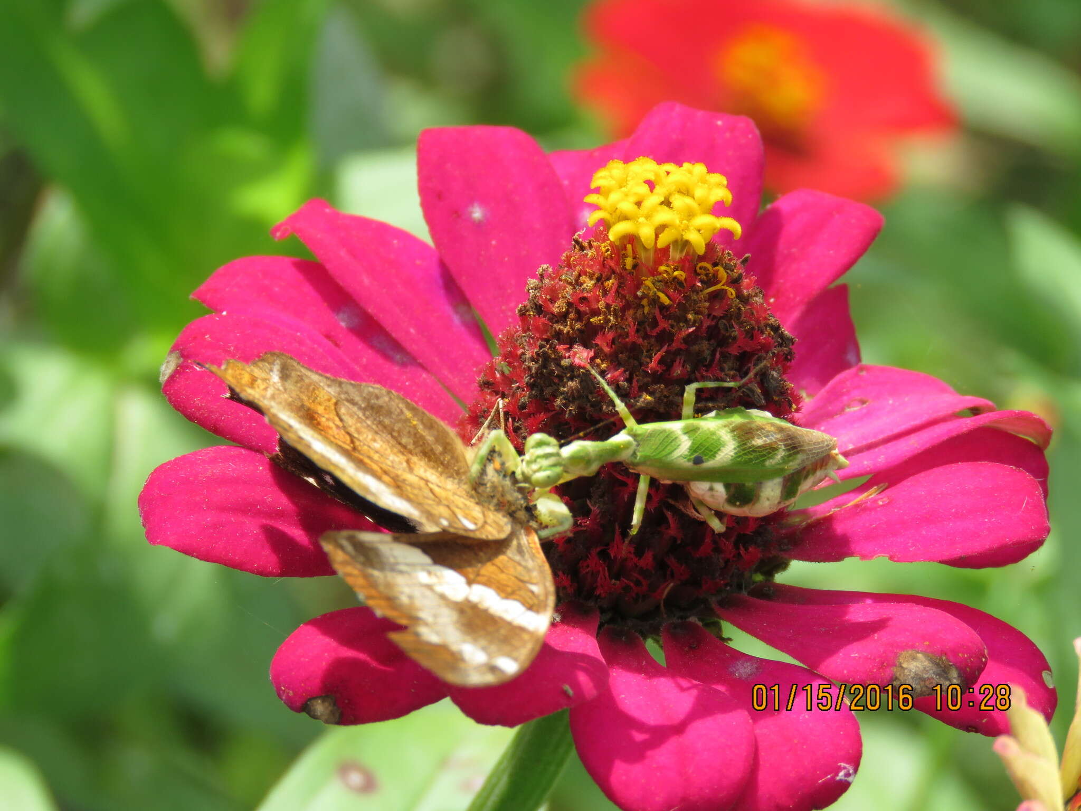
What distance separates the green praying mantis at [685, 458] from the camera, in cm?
Somewhere near 13.7 cm.
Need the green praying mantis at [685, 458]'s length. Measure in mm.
It's about 29 mm long.
